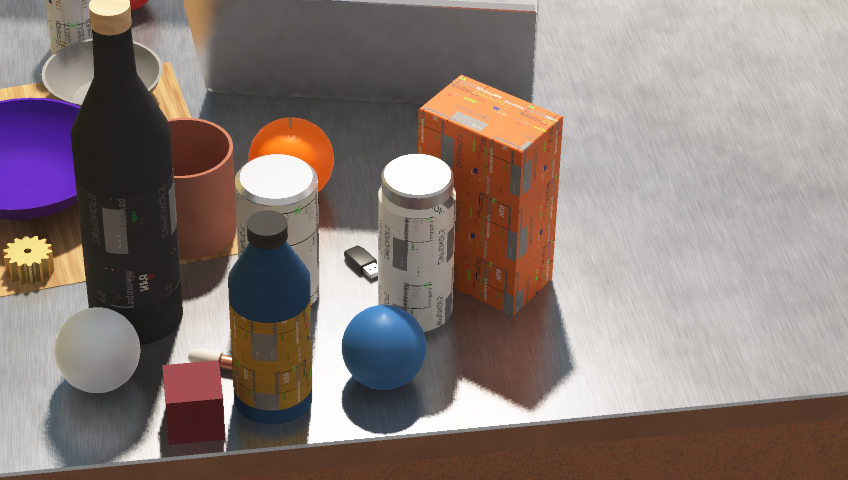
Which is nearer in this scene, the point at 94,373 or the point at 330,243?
the point at 94,373

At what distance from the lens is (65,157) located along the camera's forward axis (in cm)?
195.6

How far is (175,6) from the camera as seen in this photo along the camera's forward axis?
7.095 ft

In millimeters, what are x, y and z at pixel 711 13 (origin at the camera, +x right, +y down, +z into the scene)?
(283, -223, 2169)

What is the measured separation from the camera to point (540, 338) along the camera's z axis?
5.875 feet

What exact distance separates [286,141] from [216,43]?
5.25 inches

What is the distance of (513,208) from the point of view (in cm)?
174.3

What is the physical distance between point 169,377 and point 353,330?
146mm

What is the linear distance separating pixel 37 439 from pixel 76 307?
15.5 cm

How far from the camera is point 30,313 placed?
180.4cm

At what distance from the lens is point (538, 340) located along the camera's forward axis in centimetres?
178.9

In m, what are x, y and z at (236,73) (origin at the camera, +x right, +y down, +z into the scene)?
(-0.171, -0.152, 2.009)

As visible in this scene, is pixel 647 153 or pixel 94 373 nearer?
pixel 94 373

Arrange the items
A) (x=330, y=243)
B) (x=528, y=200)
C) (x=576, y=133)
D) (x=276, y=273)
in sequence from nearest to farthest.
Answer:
1. (x=276, y=273)
2. (x=528, y=200)
3. (x=330, y=243)
4. (x=576, y=133)

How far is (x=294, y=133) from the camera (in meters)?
1.889

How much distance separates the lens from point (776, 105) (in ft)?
6.724

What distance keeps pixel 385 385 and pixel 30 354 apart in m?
0.291
